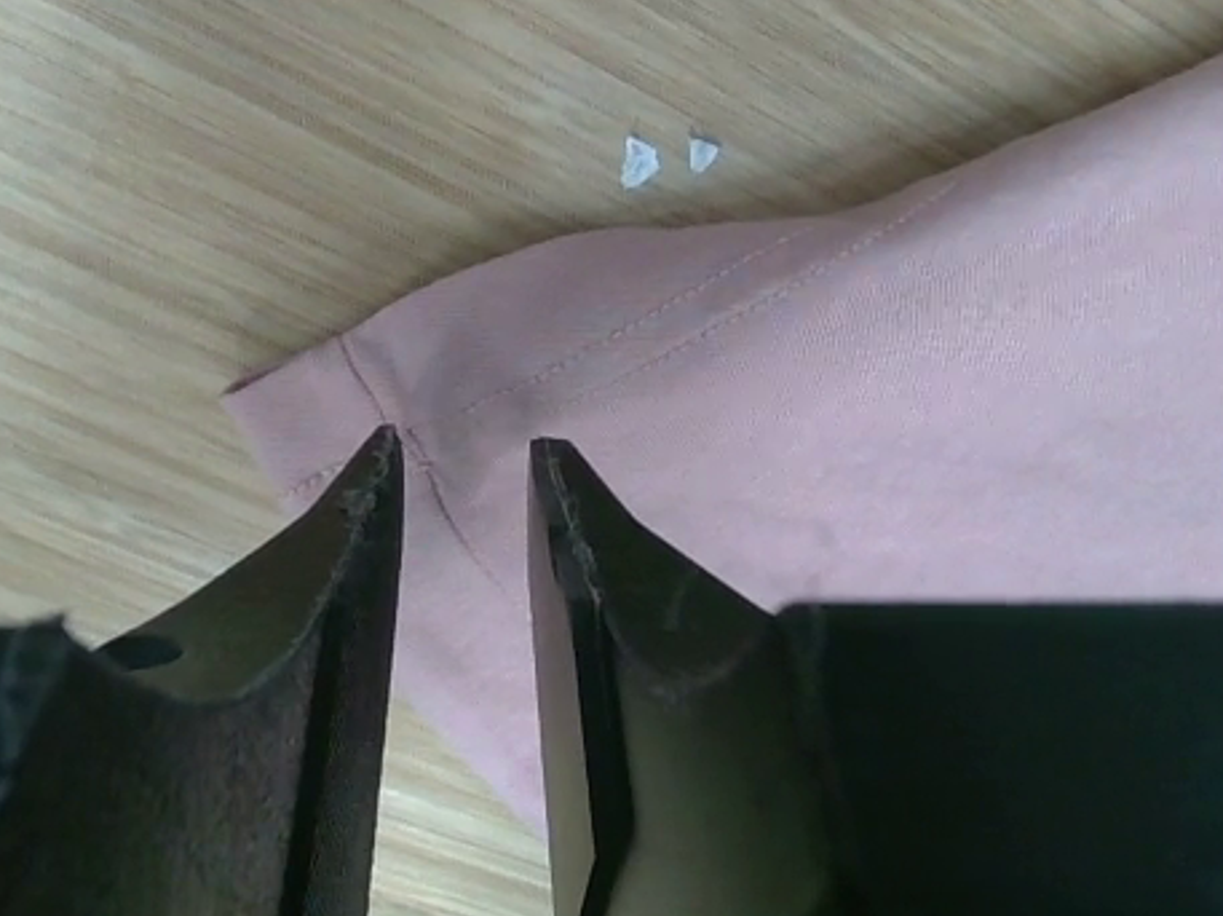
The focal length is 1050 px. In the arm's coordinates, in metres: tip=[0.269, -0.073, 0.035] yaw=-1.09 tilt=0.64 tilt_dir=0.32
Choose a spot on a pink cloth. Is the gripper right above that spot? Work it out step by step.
Pink cloth: at (1047, 370)
Where the gripper would land: (454, 408)
Error right in the image ≈ 0.103 m
Error up in the image ≈ 0.004 m
Image right, in the arm's axes = (cos(yaw), sin(yaw)) = (cos(-1.09), sin(-1.09)) = (0.462, -0.887)
Image up, in the arm's axes = (-sin(yaw), cos(yaw)) = (0.887, 0.462)
Move = error right × image right + error up × image up = 0.103 × (0.462, -0.887) + 0.004 × (0.887, 0.462) = (0.051, -0.090) m
Goal = tip + move = (0.269, -0.073) + (0.051, -0.090) = (0.320, -0.163) m
Distance to move = √(0.051² + (-0.090)²) = 0.103 m
Lined up (within 0.02 m)? 0.103 ≥ 0.02, so no
